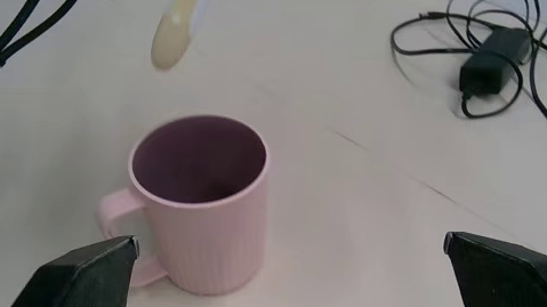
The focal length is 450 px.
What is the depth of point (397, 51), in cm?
52.4
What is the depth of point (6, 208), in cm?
35.4
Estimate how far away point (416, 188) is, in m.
0.380
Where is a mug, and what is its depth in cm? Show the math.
Position in the image: (198, 170)
Edges: (177, 285), (187, 118)
Apparent size = √((187 - 177)² + (285 - 118)²) = 167 px
Physical size ≈ 10.7 cm
Depth = focal length · physical size / apparent size = 450 · 10.7 / 167 = 28.8 cm
